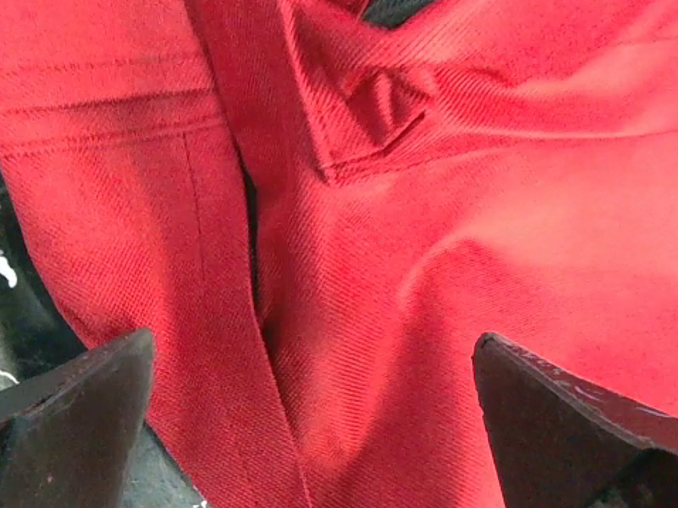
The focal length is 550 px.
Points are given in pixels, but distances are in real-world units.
| the spot at pixel column 531, row 30 ↔ the spot at pixel column 178, row 108 distance | 95 mm |
| sensor-to-spot at pixel column 555, row 26 distance | 138 mm |
| the spot at pixel column 606, row 369 camera distance | 200 mm |
| sensor-to-spot at pixel column 351, row 172 distance | 138 mm |
| distance camera to the spot at pixel column 589, row 484 | 87 mm |
| distant one of the spot at pixel column 531, row 30, the spot at pixel column 178, row 108 | The spot at pixel column 178, row 108 |
